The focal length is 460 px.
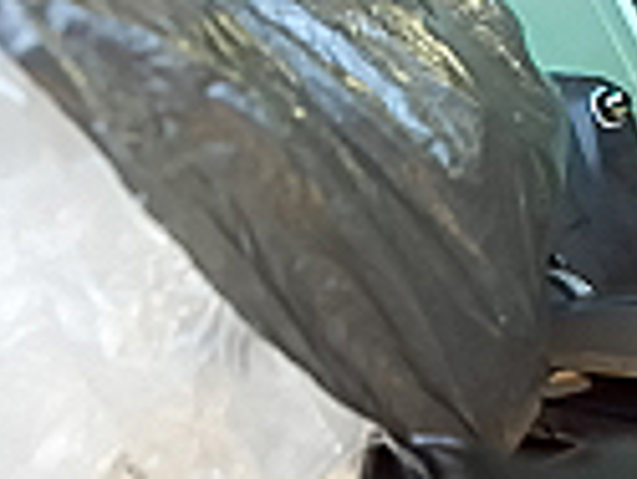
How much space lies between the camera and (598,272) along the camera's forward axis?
0.522 m

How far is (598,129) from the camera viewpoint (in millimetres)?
571

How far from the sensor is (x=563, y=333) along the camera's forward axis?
0.785 feet

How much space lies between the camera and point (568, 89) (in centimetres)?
57.3

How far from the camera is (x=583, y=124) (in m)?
0.567

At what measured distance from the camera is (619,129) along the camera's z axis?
22.81 inches

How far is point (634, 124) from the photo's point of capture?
23.08 inches

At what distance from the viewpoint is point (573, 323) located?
237 millimetres
